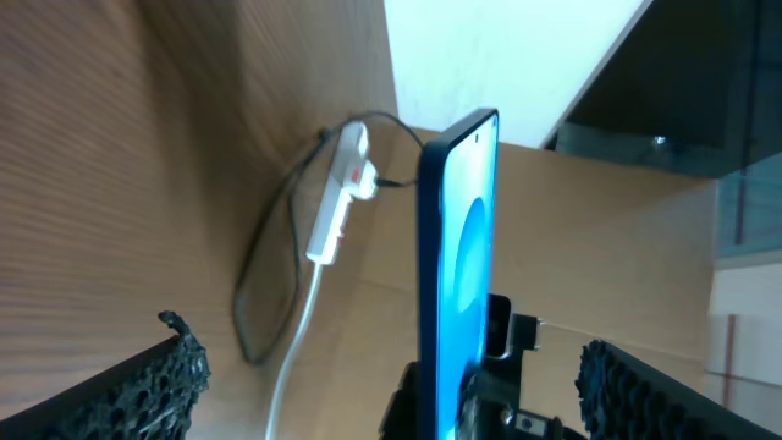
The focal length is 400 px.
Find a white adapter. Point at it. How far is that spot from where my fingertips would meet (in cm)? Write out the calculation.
Where the fingertips would meet: pixel (390, 361), depth ≈ 9.5 cm
White adapter: pixel (351, 183), depth ≈ 54.2 cm
Ahead = object depth − fingertip depth = 54.2 − 9.5 = 44.7 cm
Right of the fingertips ≈ -5.7 cm
Down from the fingertips ≈ -8.3 cm
Total distance = √(ahead² + right² + down²) = √(44.7² + (-5.7)² + (-8.3)²) = 45.8 cm
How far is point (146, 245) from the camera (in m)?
0.238
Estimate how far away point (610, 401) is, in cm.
8.3
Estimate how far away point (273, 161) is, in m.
0.379
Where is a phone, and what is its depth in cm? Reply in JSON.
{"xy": [457, 165], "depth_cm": 11.6}
